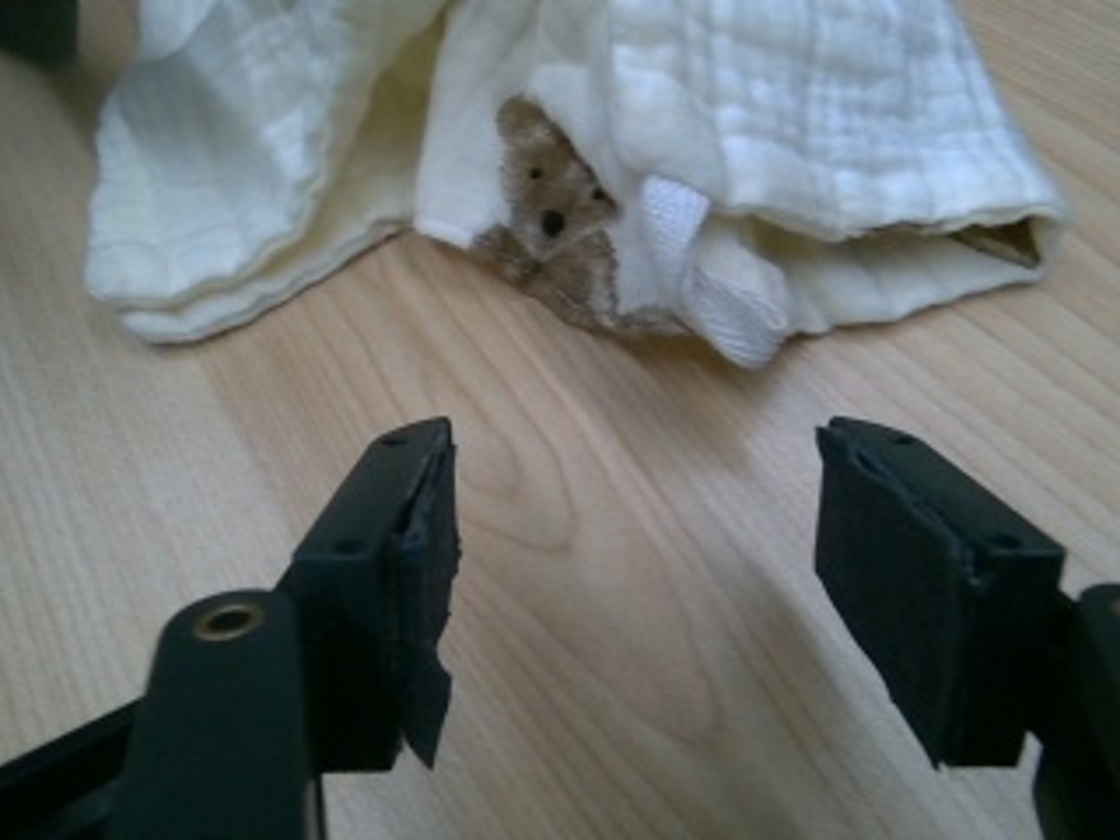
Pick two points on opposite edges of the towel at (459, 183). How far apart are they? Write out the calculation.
True size ≈ 19.0 cm
Edge pixels: (99, 183), (1051, 183)
Apparent size = 1051 - 99 = 952 px
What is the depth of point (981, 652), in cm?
6.6
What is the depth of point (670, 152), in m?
0.115
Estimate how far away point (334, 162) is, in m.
0.154
